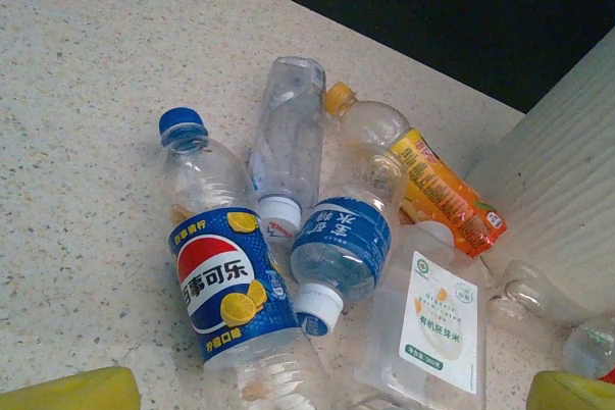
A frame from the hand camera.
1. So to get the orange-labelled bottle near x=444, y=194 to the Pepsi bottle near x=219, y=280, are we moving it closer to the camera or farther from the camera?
closer
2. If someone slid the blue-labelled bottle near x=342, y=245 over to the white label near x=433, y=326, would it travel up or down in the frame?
down
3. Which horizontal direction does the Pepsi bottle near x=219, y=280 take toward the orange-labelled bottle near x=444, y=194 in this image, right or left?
right
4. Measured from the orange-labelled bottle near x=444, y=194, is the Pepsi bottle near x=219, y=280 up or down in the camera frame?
down
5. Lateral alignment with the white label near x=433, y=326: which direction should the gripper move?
right
